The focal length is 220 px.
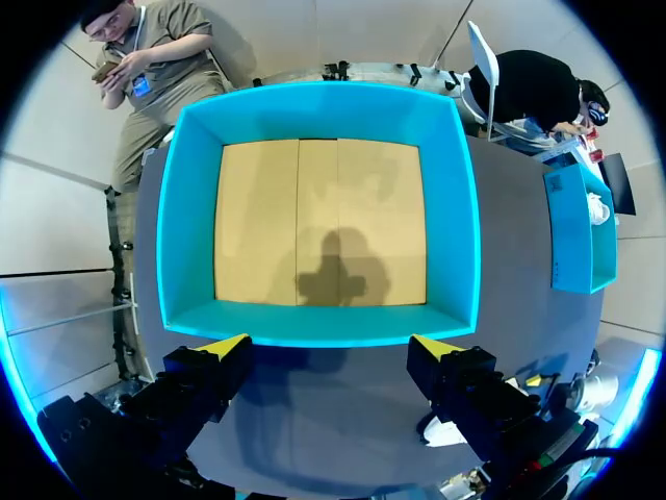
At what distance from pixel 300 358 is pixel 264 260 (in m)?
0.175

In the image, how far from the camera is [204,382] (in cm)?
5.7

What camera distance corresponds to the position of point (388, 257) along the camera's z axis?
339 millimetres

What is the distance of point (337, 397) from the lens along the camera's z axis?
344 millimetres

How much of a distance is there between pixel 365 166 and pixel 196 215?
0.278 meters

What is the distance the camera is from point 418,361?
0.280ft

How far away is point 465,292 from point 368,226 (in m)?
0.177

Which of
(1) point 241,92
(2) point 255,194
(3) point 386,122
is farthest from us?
(2) point 255,194

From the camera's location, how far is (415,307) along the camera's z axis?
31.7cm

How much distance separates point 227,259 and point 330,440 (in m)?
0.418

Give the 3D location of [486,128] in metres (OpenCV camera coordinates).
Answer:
(0.881, -0.716, 0.858)

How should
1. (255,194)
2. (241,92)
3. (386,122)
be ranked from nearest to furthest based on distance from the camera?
(241,92) → (386,122) → (255,194)

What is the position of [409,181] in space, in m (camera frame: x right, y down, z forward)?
(0.132, -0.123, 0.340)

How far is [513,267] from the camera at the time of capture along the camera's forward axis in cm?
34.6

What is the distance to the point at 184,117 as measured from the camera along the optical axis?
0.206m

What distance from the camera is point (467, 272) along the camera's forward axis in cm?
22.0

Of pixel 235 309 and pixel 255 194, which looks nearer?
pixel 235 309

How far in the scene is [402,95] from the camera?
0.212 metres

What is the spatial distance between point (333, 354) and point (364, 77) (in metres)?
1.645

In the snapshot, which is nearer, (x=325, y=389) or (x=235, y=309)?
(x=235, y=309)

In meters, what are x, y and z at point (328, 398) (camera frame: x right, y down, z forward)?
(-0.005, 0.263, 0.344)

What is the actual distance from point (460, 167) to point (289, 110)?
9.35 inches

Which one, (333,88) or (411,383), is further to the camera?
(411,383)
